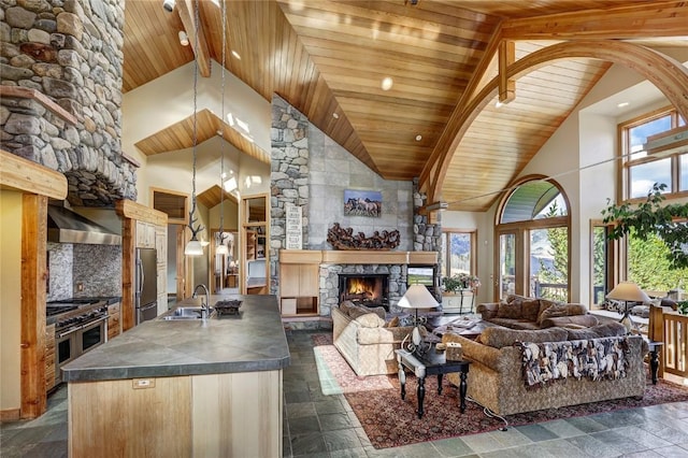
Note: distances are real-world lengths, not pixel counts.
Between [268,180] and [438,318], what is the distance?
18.6ft

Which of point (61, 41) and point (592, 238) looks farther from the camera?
point (592, 238)

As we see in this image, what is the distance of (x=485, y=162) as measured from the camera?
351 inches

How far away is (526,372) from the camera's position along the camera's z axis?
3574 mm

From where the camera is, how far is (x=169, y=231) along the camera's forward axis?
35.5 feet

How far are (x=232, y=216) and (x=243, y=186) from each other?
274cm

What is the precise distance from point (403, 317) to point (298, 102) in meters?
5.22

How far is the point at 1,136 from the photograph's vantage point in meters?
3.41

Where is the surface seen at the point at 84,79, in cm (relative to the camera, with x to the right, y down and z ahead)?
(-329, -190, 435)

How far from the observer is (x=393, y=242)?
8.55m

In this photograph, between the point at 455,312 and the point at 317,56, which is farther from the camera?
the point at 455,312

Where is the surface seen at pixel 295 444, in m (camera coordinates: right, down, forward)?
(-0.45, 1.97, 3.14)

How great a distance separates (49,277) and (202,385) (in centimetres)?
443

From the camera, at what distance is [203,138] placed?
9523mm

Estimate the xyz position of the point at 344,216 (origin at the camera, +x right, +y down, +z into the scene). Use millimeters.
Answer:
(13, -303, 8391)

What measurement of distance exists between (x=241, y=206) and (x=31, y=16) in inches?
237

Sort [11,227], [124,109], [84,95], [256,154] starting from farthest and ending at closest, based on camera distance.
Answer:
[256,154] > [124,109] > [84,95] > [11,227]

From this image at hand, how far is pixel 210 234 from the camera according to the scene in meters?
11.6

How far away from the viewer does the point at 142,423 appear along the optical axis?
7.00ft

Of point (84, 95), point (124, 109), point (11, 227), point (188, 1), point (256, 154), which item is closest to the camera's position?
point (11, 227)

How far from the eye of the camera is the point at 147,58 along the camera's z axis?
695 centimetres

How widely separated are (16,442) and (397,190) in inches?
306

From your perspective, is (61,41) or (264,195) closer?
(61,41)
